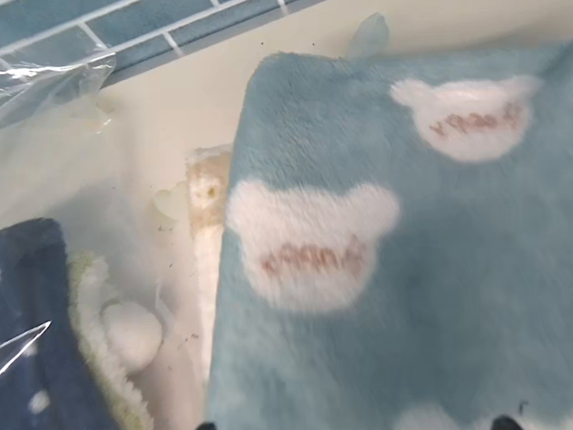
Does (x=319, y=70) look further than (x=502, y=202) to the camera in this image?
Yes

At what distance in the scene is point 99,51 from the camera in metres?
0.451

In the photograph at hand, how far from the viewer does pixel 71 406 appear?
10.73 inches

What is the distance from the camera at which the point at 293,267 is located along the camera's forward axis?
0.588 ft

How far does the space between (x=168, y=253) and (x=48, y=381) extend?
113 millimetres

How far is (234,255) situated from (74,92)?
356 mm

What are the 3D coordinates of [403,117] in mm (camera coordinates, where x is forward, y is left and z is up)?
(205, -60, 46)

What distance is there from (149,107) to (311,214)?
0.984 feet

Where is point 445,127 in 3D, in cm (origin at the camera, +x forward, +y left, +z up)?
(19.9, -8.0, 4.1)

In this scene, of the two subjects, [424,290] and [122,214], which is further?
[122,214]

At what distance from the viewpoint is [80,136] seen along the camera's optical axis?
17.20 inches

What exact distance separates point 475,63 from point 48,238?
30.4 cm

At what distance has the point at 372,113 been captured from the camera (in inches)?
8.20

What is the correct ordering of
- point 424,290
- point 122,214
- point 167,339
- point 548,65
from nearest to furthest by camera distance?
point 424,290 → point 548,65 → point 167,339 → point 122,214

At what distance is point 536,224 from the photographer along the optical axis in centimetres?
16.9

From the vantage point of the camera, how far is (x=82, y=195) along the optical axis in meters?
0.411

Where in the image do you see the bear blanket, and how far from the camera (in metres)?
[453,263], 0.174 metres

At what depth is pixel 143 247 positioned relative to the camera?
0.367 metres
